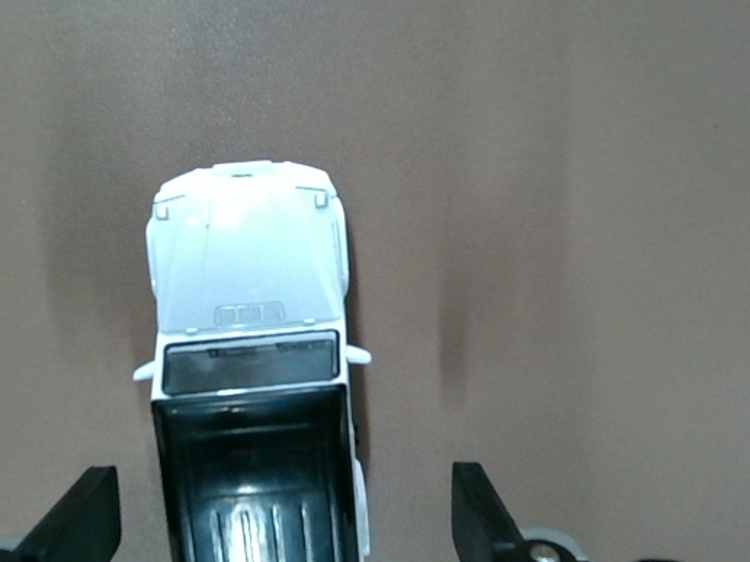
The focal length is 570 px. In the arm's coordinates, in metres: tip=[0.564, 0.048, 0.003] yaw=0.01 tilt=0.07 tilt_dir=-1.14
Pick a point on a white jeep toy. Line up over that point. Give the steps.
White jeep toy: pixel (243, 288)
Where the gripper would land: (288, 476)
Error right in the image ≈ -0.009 m
Error up in the image ≈ 0.059 m
Image right, in the arm's axes = (cos(yaw), sin(yaw)) = (cos(0.01), sin(0.01)) = (1.000, 0.010)
Image up, in the arm's axes = (-sin(yaw), cos(yaw)) = (-0.010, 1.000)
Move = error right × image right + error up × image up = -0.009 × (1.000, 0.010) + 0.059 × (-0.010, 1.000) = (-0.010, 0.059) m
New position = tip + move = (0.564, 0.048) + (-0.010, 0.059) = (0.554, 0.107) m
Distance to move = √((-0.010)² + 0.059²) = 0.060 m
Already lined up (within 0.02 m)? 0.060 ≥ 0.02, so no
